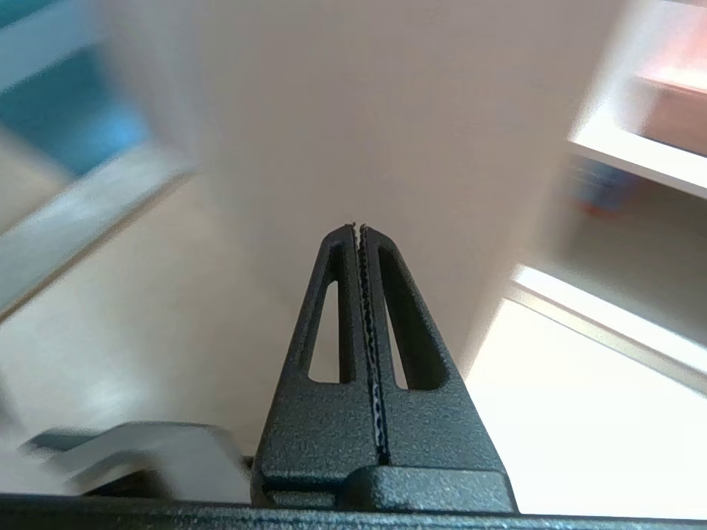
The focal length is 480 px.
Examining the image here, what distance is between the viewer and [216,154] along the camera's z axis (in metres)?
0.85

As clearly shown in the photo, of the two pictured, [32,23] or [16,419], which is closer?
[16,419]

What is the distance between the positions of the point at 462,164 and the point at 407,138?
54 millimetres

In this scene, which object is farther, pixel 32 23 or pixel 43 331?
pixel 32 23

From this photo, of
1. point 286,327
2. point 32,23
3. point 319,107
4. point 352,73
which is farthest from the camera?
point 32,23

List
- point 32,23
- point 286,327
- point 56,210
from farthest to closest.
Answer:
point 32,23, point 56,210, point 286,327

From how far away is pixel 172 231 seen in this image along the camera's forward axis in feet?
3.95

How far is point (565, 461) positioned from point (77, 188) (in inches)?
53.39

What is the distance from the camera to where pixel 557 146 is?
281 mm

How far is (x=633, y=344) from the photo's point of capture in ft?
3.05

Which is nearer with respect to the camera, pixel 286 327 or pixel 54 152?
pixel 286 327

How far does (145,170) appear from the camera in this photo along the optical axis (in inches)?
51.59

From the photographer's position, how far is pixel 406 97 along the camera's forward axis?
34.7 cm

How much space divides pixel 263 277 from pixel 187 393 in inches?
11.48

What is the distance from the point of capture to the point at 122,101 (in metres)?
1.49

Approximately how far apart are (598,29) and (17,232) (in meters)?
1.40

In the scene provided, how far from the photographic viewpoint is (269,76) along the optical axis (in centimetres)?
50.0

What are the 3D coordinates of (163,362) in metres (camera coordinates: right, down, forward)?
(-0.417, 0.215, 0.989)

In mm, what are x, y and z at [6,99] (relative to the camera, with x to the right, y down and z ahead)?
(-1212, -578, 1526)

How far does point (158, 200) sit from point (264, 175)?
28.06 inches

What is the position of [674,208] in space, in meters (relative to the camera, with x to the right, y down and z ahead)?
(0.685, -0.121, 1.076)

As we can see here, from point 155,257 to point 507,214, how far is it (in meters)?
1.03

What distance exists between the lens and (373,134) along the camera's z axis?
404mm
